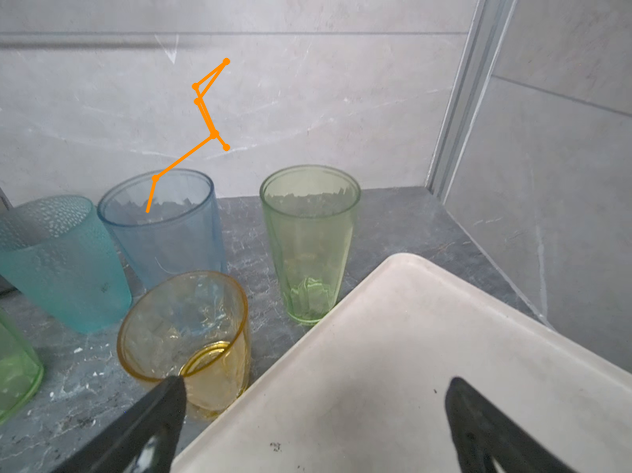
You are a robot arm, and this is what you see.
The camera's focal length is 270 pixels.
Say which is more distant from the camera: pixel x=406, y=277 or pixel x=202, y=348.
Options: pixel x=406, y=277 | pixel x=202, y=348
pixel x=406, y=277
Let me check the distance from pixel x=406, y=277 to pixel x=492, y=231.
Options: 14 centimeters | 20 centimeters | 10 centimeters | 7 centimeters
20 centimeters
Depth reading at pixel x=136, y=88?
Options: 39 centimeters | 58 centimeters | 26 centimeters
39 centimeters
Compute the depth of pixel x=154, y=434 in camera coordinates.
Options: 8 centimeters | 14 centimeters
8 centimeters
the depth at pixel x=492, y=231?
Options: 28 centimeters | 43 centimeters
43 centimeters
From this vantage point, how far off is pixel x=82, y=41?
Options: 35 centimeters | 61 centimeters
35 centimeters
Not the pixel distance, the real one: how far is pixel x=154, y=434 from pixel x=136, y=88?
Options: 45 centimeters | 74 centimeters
45 centimeters
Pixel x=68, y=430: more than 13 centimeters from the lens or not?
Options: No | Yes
Yes
